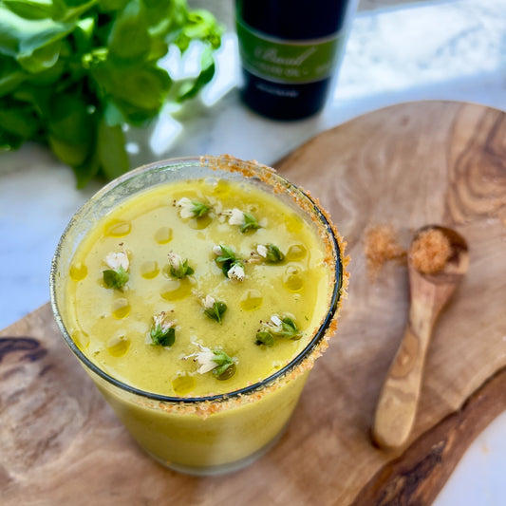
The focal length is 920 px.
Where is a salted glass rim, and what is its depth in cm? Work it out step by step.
Pixel: (252, 174)
Edge pixels: (52, 296), (340, 248)
Span in the image = √((340 − 52)² + (296 − 248)²) = 292 px
Actual span ≈ 9.3 cm
Depth = focal length × actual span ÷ span in the image = 920 × 9.3 ÷ 292 = 29.3 cm
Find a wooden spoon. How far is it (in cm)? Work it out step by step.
Pixel: (416, 343)
Edge pixels: (384, 445), (452, 231)
Span in the image = √((452 − 384)² + (445 − 231)²) = 225 px
Actual span ≈ 8.1 cm
Depth = focal length × actual span ÷ span in the image = 920 × 8.1 ÷ 225 = 33.1 cm
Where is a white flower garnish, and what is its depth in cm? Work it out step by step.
Pixel: (203, 358)
Edge pixels: (192, 341), (212, 369)
Span in the image = √((212 − 192)² + (369 − 341)²) = 34 px
Actual span ≈ 1.0 cm
Depth = focal length × actual span ÷ span in the image = 920 × 1.0 ÷ 34 = 27.1 cm
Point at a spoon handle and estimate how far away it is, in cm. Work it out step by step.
Pixel: (402, 387)
Edge pixels: (386, 447), (421, 319)
Span in the image = √((421 − 386)² + (447 − 319)²) = 133 px
Actual span ≈ 4.7 cm
Depth = focal length × actual span ÷ span in the image = 920 × 4.7 ÷ 133 = 32.5 cm
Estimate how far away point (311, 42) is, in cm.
37.3
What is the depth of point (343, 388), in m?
0.330
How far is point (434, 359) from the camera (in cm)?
33.8
